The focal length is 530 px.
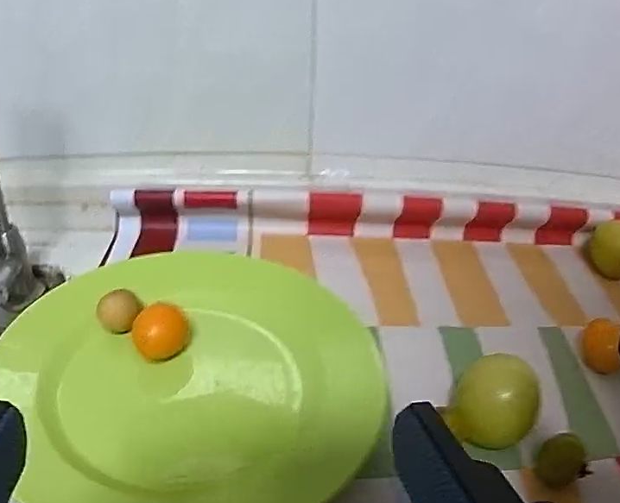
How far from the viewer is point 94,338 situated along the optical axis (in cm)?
29.9

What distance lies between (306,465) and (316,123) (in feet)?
0.862

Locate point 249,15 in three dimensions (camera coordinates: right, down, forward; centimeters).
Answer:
(-3.8, -17.1, 35.6)

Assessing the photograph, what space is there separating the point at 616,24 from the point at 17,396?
1.688 feet

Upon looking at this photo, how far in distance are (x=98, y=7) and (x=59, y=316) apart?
0.227 metres

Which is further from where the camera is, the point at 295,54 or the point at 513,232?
the point at 513,232

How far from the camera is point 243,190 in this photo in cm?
40.3

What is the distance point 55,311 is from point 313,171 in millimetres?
228

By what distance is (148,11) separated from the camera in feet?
1.137

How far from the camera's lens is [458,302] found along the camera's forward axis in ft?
1.213

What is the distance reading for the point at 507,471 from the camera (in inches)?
9.80

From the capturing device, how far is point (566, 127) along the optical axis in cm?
41.6

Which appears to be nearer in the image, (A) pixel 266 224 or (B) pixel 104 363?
(B) pixel 104 363

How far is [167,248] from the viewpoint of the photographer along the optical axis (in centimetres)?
40.4

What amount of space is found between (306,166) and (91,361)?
0.229 m

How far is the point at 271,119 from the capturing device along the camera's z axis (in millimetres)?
401

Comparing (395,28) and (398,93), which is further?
(398,93)

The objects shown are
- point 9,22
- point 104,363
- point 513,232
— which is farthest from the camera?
point 513,232

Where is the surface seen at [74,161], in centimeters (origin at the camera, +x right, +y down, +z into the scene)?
(-19.3, -7.6, 40.5)

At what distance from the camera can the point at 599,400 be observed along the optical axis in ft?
0.965

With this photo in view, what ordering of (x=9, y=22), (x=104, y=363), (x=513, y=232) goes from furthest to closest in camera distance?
(x=513, y=232)
(x=9, y=22)
(x=104, y=363)

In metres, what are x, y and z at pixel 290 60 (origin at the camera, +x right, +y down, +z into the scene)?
(-0.011, -0.141, 0.377)

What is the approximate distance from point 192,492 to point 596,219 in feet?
1.319
